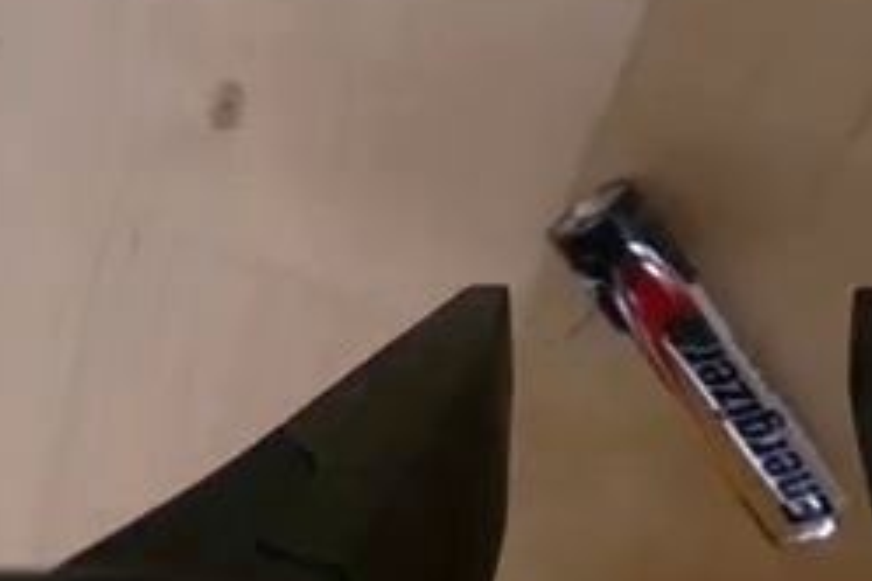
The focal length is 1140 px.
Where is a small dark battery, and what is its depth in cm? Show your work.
Pixel: (716, 418)
Endpoints: (585, 200), (820, 541)
Apparent size = sqrt((820 - 585)**2 + (541 - 200)**2) = 414 px
Actual size ~ 4.7 cm
Depth = focal length * actual size / apparent size = 1140 * 4.7 / 414 = 12.9 cm
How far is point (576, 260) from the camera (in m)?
0.119
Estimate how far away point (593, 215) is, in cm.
11.7
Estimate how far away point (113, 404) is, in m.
0.132
